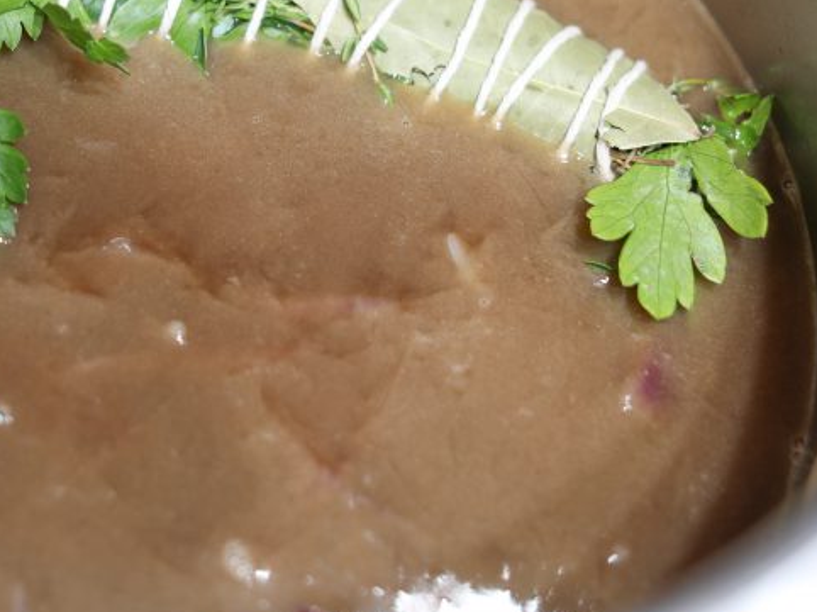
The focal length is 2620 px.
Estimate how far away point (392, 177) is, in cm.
47.5
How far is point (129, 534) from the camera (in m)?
0.425
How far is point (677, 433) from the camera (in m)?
0.458
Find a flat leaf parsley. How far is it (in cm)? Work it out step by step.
Position in the image: (682, 207)
Edge pixels: (626, 285), (765, 97)
Apparent size = sqrt((765 - 626)^2 + (285 - 97)^2) = 234 px
Physical size ≈ 4.2 cm
Distance from the camera = focal length * physical size / apparent size = 2620 * 4.2 / 234 = 47.0 cm
